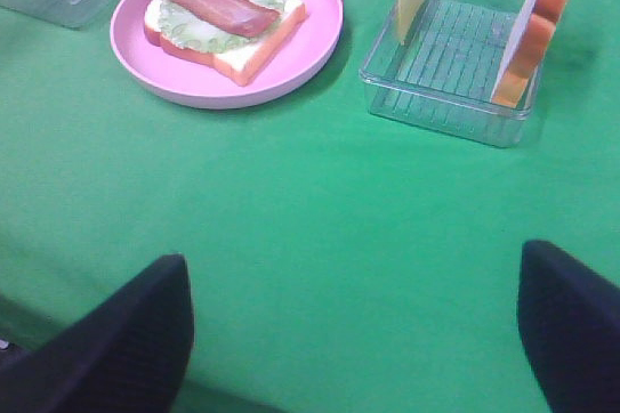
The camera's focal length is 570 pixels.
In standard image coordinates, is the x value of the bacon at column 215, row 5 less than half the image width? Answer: yes
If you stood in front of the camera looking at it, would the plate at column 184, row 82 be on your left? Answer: no
